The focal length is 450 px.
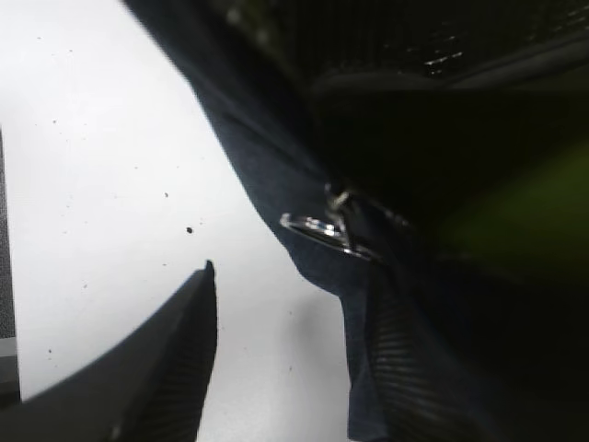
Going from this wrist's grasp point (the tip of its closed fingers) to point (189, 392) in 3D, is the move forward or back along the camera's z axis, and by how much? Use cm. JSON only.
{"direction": "back", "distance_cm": 2.8}

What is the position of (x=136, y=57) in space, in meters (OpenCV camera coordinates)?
(-0.094, -0.086, 0.267)

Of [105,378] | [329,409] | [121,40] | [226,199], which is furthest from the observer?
[121,40]

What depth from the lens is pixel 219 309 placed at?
0.195 m

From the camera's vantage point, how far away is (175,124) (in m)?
0.242

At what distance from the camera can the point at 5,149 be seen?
0.252 m

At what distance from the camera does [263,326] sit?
0.189m

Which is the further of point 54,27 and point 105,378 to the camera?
point 54,27

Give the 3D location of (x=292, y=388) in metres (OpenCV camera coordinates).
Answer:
(-0.002, 0.072, 0.177)

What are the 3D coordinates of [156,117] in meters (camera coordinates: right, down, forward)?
(-0.076, -0.047, 0.246)

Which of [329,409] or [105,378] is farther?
[329,409]

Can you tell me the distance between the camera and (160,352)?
79 millimetres

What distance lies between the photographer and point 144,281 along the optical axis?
0.674 ft

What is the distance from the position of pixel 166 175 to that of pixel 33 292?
81 millimetres

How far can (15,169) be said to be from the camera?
245mm

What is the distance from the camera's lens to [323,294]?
191mm

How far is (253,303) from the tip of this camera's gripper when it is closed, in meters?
0.076

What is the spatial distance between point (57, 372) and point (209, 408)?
69 mm

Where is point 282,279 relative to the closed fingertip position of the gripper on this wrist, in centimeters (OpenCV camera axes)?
(-0.5, 0.7, 7.5)

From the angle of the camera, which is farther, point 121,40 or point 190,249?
point 121,40

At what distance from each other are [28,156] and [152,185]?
0.078 meters

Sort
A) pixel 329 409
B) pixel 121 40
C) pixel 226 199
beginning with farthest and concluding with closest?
1. pixel 121 40
2. pixel 226 199
3. pixel 329 409

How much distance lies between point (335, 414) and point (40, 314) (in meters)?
0.138

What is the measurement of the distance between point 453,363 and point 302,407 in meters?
0.113

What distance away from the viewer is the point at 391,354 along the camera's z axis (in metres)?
0.099

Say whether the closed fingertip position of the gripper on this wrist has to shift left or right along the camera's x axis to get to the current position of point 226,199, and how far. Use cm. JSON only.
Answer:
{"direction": "left", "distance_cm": 3.3}

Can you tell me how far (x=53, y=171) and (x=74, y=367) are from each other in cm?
10.4
